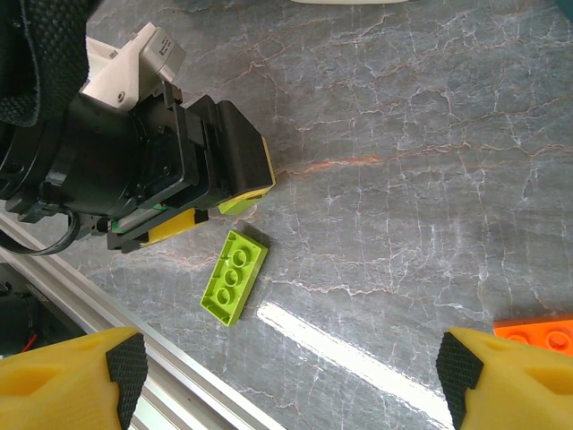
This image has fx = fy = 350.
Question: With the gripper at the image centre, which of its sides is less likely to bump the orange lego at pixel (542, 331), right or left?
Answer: left

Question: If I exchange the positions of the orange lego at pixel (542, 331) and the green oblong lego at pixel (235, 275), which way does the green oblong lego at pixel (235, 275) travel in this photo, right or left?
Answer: right

